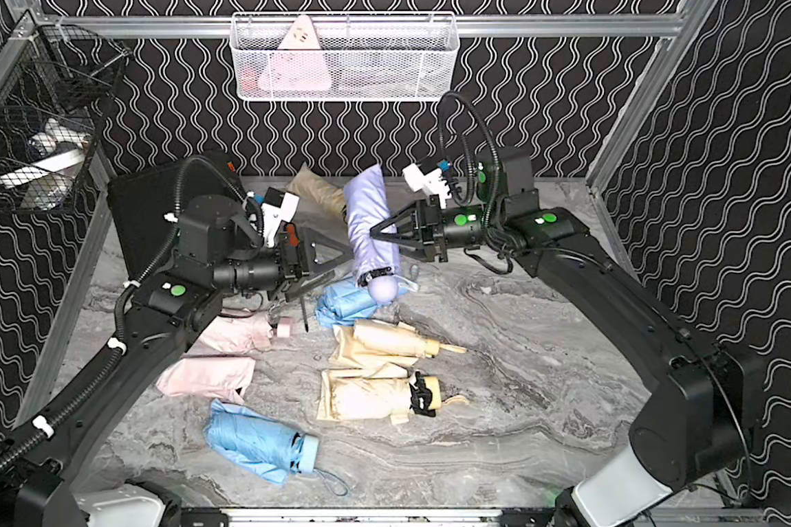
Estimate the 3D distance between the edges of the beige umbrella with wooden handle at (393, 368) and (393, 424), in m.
0.093
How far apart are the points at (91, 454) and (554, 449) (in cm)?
72.1
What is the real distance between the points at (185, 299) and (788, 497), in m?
0.879
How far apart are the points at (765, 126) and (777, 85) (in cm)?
6.1
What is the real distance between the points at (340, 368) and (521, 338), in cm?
34.8
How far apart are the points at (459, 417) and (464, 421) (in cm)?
1.2
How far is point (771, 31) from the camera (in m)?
0.776
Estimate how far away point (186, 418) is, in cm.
87.6
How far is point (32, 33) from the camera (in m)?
0.914
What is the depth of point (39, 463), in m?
0.412
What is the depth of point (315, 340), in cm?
97.1
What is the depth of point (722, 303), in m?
0.864
